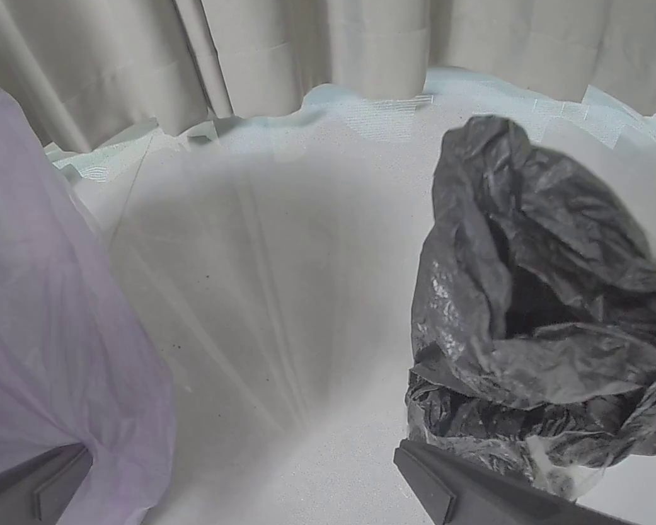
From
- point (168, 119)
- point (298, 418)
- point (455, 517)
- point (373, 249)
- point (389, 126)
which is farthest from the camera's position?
point (389, 126)

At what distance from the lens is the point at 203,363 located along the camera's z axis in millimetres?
208

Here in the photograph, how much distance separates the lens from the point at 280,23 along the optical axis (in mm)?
282

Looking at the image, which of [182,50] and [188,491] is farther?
[182,50]

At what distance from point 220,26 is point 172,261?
0.787 ft

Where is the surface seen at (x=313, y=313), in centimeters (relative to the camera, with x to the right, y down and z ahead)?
(-1.0, 3.6, 23.4)

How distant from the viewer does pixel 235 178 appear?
0.34 meters

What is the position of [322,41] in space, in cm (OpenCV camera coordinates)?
(0.6, -26.0, 35.2)

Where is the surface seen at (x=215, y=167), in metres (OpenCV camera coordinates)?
(-0.124, -0.110, 0.349)

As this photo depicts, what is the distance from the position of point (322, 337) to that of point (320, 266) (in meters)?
0.06

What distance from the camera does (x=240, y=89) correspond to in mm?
328

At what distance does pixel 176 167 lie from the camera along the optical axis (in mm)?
358

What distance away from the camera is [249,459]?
0.17 m

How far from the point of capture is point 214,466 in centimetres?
16.6

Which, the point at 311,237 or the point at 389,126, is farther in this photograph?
the point at 389,126

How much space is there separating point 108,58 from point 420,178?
397 millimetres

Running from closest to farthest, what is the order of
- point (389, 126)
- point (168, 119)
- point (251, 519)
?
point (251, 519) < point (168, 119) < point (389, 126)

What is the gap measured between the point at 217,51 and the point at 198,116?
78 millimetres

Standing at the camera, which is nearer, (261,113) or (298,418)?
(298,418)

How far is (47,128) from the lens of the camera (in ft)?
1.09

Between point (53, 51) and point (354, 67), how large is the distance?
1.167 ft

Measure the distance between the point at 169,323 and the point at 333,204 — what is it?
178mm

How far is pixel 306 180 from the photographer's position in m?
0.33
